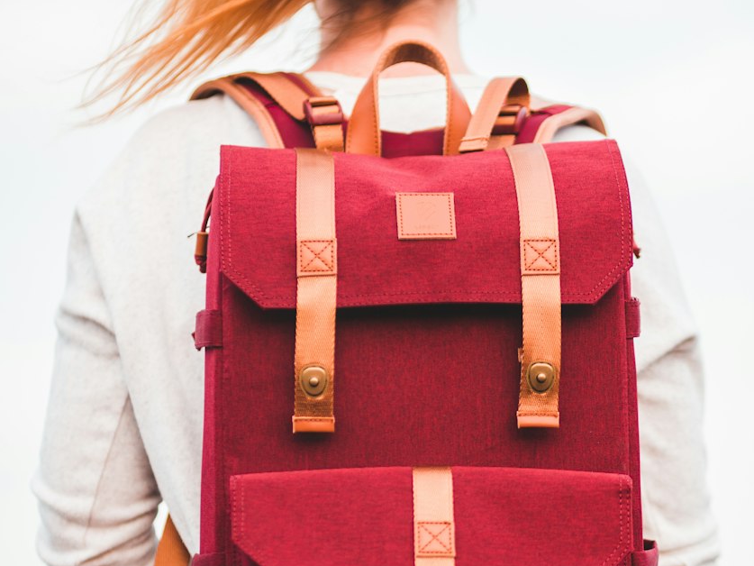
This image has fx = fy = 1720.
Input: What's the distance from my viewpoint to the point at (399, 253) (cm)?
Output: 109.4 cm
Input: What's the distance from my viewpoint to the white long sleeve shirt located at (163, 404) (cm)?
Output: 118.1 cm
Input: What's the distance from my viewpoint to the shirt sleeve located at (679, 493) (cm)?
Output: 123.1 cm
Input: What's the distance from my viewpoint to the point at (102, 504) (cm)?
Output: 123.4 cm
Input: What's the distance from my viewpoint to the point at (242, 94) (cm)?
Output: 120.7 cm
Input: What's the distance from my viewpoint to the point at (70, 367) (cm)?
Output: 120.9 cm
